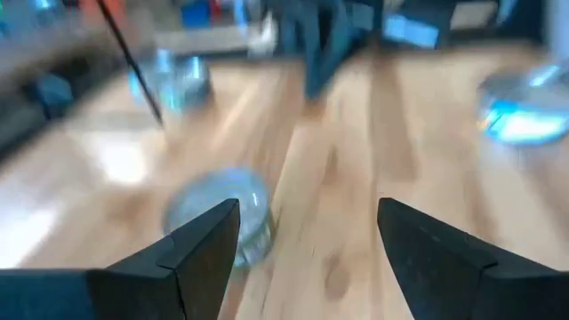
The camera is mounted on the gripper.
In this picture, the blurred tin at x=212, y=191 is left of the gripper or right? left
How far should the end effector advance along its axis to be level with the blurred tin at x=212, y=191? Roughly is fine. 114 mm
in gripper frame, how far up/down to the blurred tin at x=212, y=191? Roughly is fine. down: 46 mm
